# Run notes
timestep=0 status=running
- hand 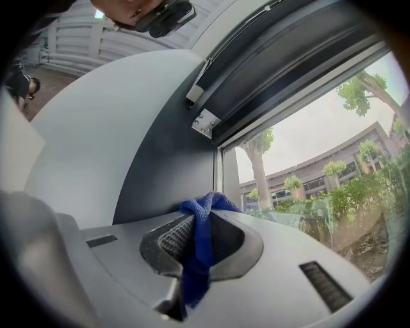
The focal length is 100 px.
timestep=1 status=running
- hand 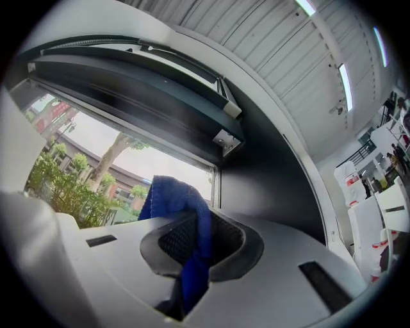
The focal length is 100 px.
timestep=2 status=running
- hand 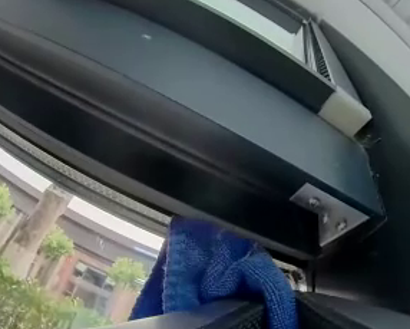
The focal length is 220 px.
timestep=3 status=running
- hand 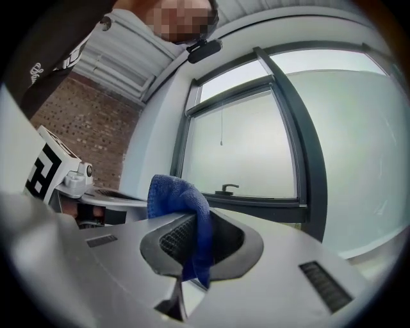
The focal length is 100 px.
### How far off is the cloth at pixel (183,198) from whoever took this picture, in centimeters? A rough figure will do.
Depth: 10 centimetres.

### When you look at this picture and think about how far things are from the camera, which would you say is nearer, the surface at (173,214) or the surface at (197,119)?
The surface at (173,214) is nearer the lens.

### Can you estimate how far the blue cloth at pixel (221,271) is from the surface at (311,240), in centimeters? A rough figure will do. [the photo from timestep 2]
My estimate is 6 centimetres.

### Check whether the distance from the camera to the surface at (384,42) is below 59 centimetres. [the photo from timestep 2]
no

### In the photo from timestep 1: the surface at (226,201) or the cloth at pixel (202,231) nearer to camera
Closer: the cloth at pixel (202,231)

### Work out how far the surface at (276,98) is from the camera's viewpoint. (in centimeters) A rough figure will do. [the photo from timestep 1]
That's 136 centimetres.

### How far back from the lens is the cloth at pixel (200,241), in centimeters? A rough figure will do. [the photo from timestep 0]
I'd say 9 centimetres.

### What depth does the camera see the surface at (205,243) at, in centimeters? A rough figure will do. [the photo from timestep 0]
Approximately 9 centimetres.

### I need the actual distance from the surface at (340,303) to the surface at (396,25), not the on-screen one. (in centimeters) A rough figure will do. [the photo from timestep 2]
Estimated: 189 centimetres.

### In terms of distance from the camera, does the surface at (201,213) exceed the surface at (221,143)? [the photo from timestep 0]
no

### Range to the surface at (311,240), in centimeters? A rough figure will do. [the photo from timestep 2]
Close to 12 centimetres.

